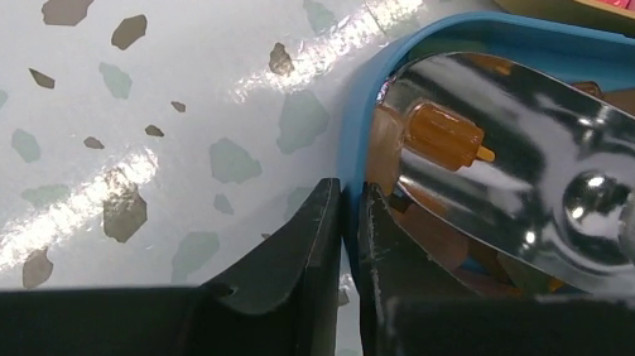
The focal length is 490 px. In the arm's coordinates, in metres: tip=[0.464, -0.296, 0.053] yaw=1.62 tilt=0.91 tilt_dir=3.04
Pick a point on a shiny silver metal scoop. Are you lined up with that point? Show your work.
Shiny silver metal scoop: pixel (545, 203)
Going straight down, the gripper lands at: (352, 191)
Error right in the picture ~ 0.072 m
Error up in the picture ~ -0.008 m
Picture right, in the arm's axes = (cos(yaw), sin(yaw)) = (cos(1.62), sin(1.62)) = (-0.049, 0.999)
Picture up, in the arm's axes = (-sin(yaw), cos(yaw)) = (-0.999, -0.049)
Move = error right * picture right + error up * picture up = 0.072 * (-0.049, 0.999) + (-0.008) * (-0.999, -0.049) = (0.004, 0.072) m
Target = tip + move = (0.464, -0.296) + (0.004, 0.072) = (0.468, -0.224) m
Distance to move = sqrt(0.004**2 + 0.072**2) = 0.072 m
Lined up (within 0.02 m)? 0.072 >= 0.02, so no
